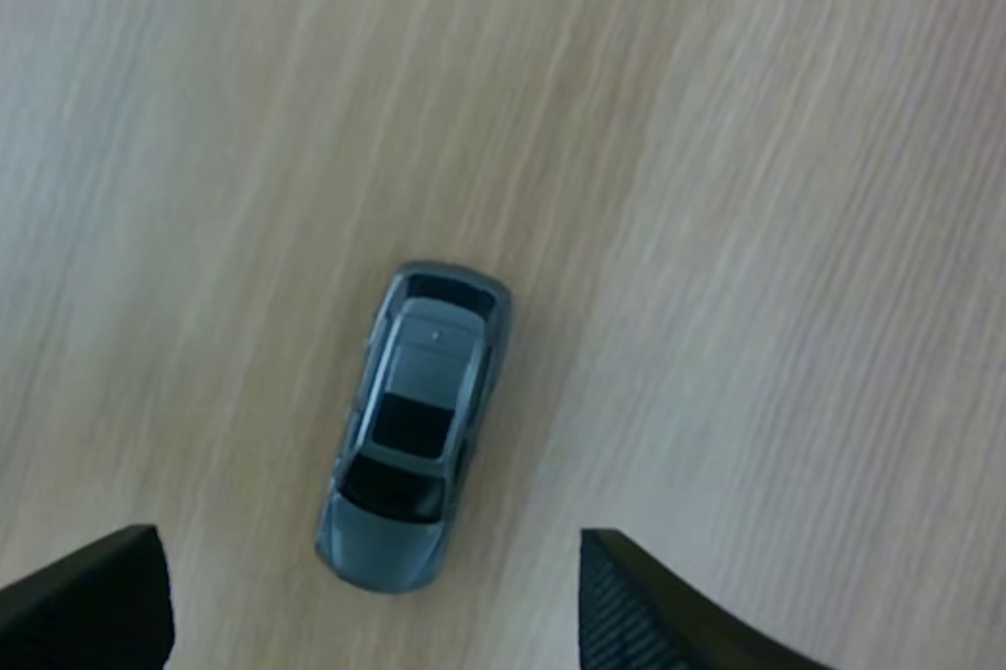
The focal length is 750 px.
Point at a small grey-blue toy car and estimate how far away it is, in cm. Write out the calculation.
Pixel: (414, 425)
Edges: (365, 586), (459, 268)
Size in the image = √((459 - 365)² + (586 - 268)²) = 332 px
Actual size ≈ 6.7 cm
Distance from the camera = focal length × actual size / size in the image = 750 × 6.7 / 332 = 15.1 cm
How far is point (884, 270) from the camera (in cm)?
16.4
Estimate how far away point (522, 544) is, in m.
0.164
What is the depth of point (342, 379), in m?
0.158
